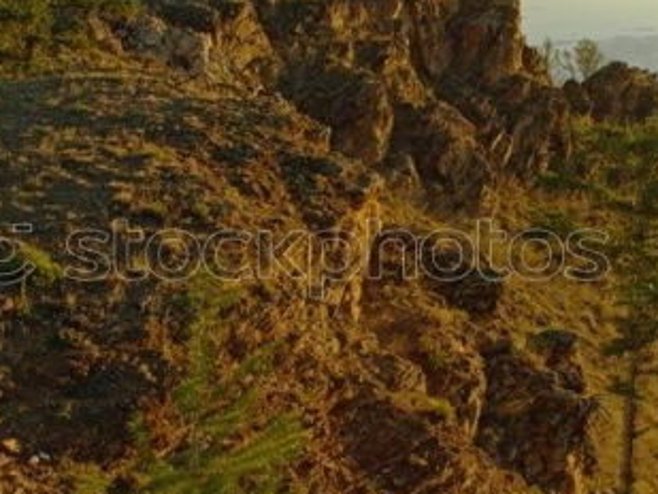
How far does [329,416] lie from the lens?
72.4 ft

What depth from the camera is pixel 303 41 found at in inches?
2178

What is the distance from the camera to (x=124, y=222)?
74.2ft

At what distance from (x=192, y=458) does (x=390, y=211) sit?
28.2 m

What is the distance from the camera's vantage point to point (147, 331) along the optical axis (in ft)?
64.8

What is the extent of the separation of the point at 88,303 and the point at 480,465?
9.60m

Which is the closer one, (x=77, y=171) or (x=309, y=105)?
(x=77, y=171)

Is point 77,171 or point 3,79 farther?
point 3,79

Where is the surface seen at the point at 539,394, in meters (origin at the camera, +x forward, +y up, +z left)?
(29.05, -3.93, -5.58)

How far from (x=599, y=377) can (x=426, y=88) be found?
20724 mm

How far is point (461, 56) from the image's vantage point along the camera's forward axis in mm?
61355

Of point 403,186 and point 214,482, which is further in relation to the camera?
point 403,186

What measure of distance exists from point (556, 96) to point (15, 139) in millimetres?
39724

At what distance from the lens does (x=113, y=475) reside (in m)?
17.5

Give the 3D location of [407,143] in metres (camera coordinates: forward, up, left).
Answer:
(52.32, 4.95, -3.75)

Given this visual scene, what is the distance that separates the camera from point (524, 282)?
4985 centimetres

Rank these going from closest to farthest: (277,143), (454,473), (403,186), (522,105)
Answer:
(454,473) → (277,143) → (403,186) → (522,105)

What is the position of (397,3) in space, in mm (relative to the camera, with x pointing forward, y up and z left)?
(59934, 13364, -3705)

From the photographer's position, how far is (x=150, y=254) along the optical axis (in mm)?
21757

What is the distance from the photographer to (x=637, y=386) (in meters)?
32.7

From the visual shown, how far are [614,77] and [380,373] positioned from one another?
47219 millimetres

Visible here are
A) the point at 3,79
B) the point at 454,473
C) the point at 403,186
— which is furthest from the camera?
the point at 403,186

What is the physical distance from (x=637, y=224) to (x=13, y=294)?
17.5 meters
